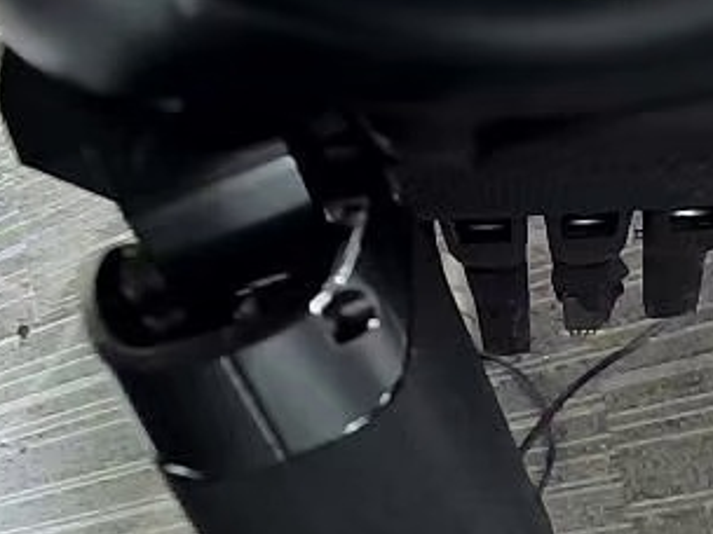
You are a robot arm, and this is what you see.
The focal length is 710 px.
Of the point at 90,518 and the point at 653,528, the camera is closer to the point at 653,528.
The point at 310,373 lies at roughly 6.2 cm from the camera.
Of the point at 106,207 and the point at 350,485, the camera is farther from the point at 106,207.
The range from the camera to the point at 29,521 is 88.2 cm.
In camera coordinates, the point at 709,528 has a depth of 49.3 cm.
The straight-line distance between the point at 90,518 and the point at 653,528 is 62.7 cm.
